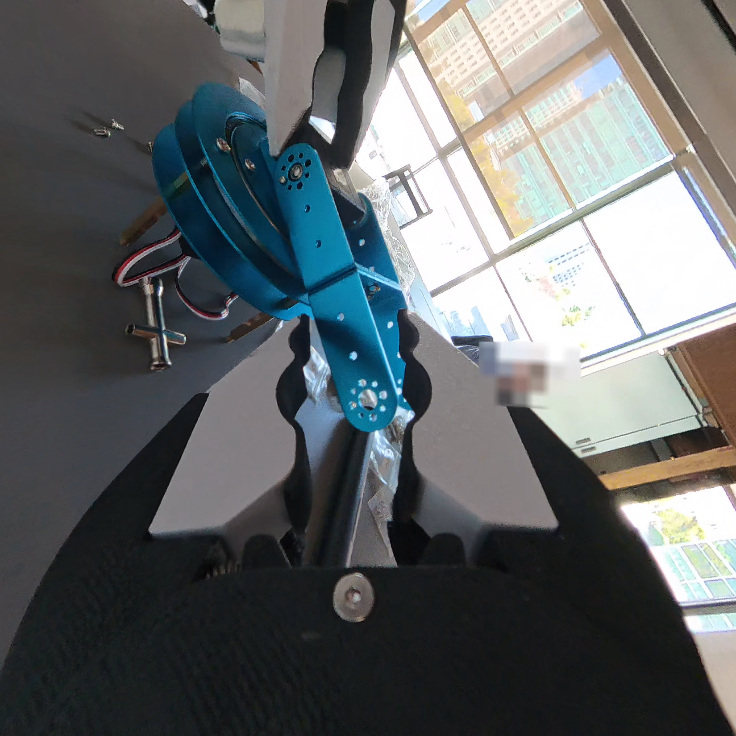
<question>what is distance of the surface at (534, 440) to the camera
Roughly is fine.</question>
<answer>8 centimeters</answer>
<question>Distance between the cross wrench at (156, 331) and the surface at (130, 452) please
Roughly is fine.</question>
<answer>5 centimeters</answer>
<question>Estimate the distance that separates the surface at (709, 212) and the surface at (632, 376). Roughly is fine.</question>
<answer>135 centimeters</answer>
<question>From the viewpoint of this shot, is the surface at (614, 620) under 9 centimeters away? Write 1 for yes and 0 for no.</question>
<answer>1</answer>
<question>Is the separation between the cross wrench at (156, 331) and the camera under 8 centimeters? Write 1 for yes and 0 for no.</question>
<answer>0</answer>
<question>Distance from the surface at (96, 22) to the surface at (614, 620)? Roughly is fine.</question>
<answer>37 centimeters</answer>
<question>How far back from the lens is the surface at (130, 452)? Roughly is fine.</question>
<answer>14 centimeters</answer>
